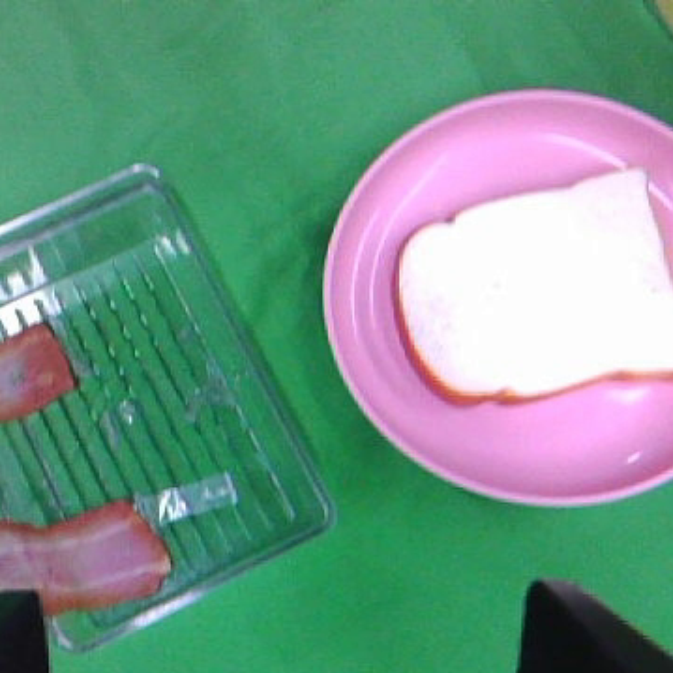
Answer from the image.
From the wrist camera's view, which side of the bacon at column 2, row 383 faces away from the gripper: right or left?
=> left
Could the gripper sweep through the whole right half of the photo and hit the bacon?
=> no
